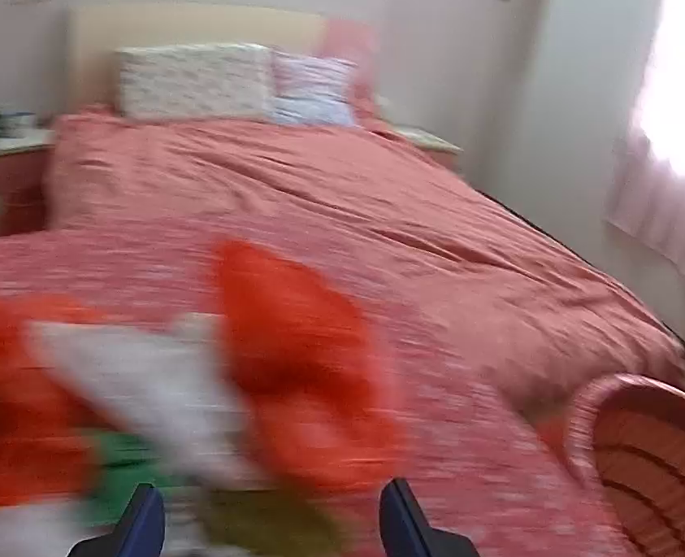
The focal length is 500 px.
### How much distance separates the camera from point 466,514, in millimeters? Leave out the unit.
243

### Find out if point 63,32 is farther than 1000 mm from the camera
yes

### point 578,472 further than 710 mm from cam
no

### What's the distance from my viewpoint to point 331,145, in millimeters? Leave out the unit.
1991

